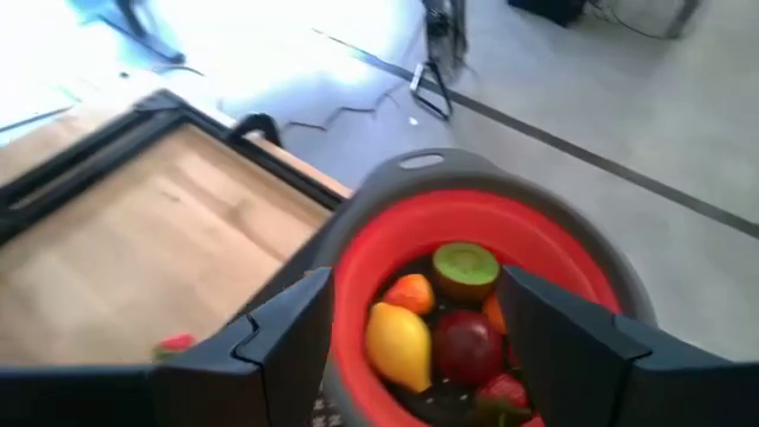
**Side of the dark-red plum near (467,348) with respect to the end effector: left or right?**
right

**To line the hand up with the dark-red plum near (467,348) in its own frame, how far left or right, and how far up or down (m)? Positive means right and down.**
0.040, 0.109

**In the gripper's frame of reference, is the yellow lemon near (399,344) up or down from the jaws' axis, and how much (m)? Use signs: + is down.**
0.111

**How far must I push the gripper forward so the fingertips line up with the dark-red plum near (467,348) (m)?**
0.103

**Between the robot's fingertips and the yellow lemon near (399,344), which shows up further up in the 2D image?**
The robot's fingertips

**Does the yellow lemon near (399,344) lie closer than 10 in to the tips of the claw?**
Yes

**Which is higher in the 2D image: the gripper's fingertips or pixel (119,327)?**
The gripper's fingertips

